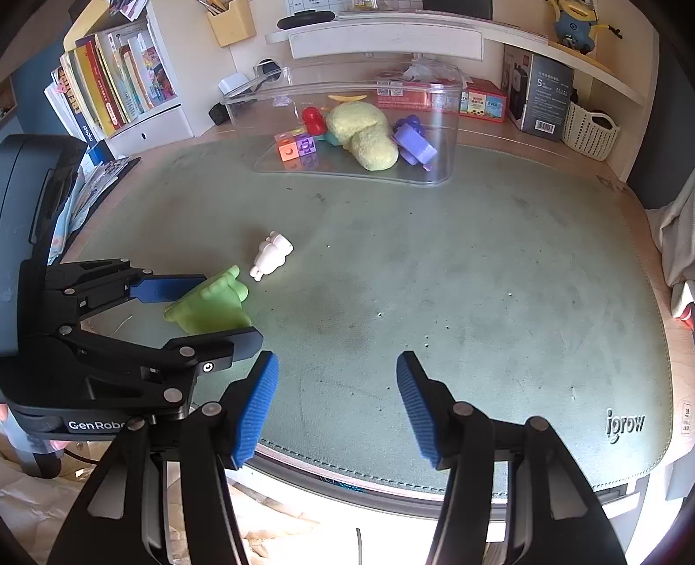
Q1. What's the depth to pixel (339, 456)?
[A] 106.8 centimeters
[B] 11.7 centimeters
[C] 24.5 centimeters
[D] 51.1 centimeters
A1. B

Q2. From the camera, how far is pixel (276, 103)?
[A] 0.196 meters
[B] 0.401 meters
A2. A

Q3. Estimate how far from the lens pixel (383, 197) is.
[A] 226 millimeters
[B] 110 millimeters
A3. A

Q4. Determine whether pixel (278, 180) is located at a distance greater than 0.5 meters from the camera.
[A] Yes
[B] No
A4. B

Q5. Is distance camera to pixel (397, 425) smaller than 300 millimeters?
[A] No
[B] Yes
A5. B

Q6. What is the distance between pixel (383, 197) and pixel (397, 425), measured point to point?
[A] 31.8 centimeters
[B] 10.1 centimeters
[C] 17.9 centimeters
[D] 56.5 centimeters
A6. C

